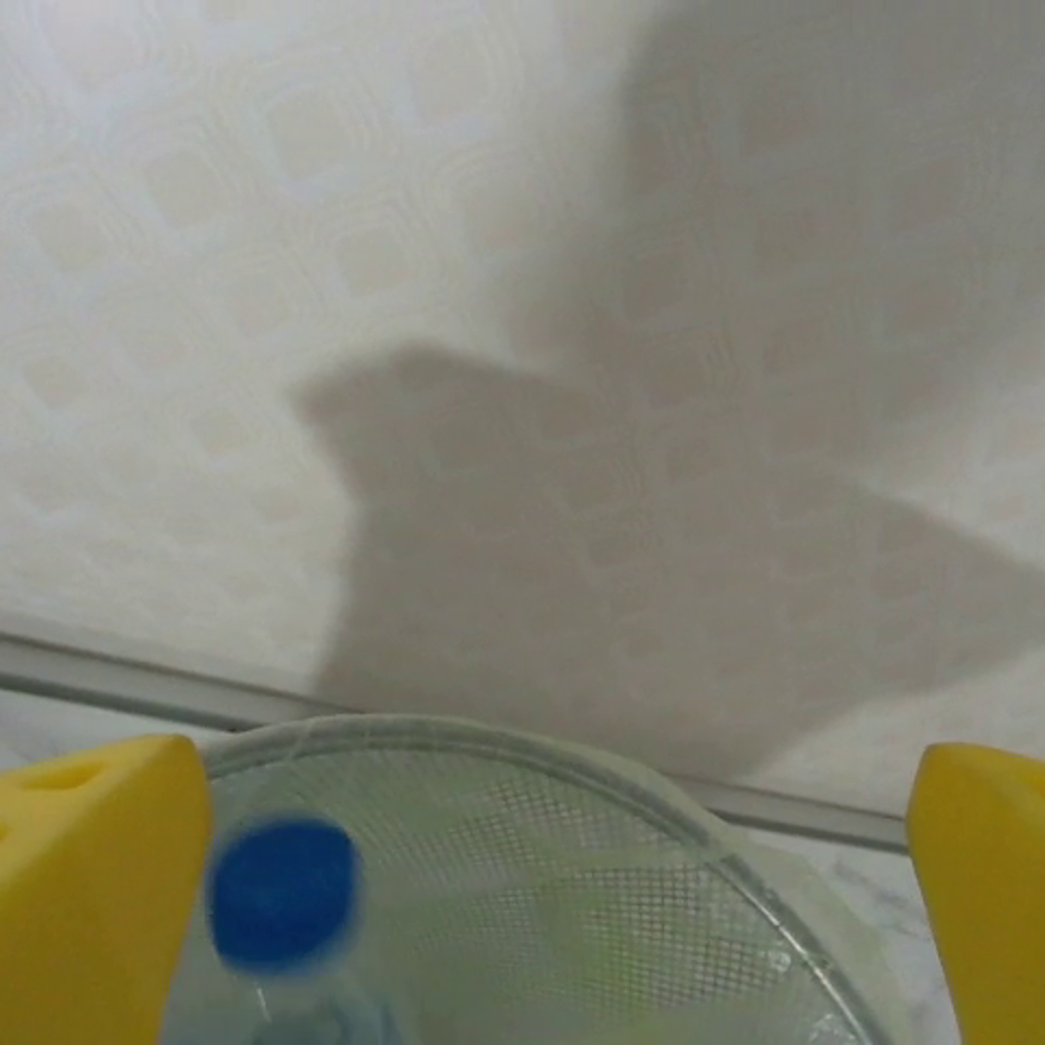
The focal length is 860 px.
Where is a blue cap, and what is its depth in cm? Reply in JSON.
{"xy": [284, 880], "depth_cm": 19.1}
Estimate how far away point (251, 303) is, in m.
0.312
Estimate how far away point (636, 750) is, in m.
0.599
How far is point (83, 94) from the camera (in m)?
0.256
